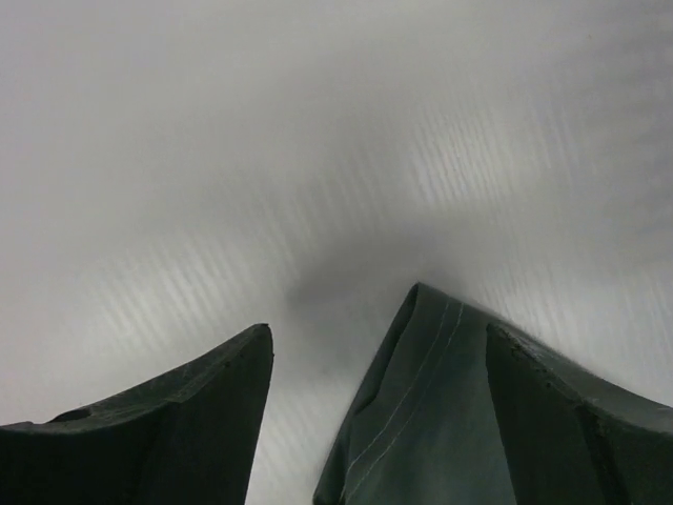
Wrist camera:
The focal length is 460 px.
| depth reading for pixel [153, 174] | 16.0 centimeters. |
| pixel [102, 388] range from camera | 17.7 centimeters. |
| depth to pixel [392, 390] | 16.9 centimeters. |
